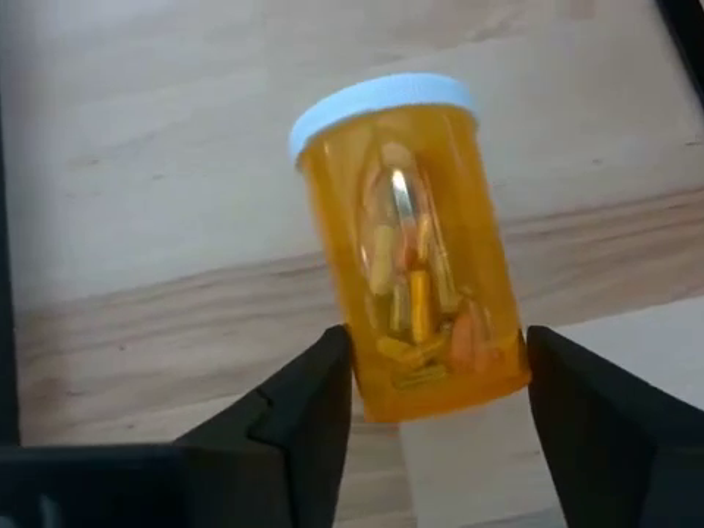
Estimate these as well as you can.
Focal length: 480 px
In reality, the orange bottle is 1.5 inches wide.
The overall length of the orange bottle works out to 2.8 inches.
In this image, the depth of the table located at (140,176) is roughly 5.7 inches.
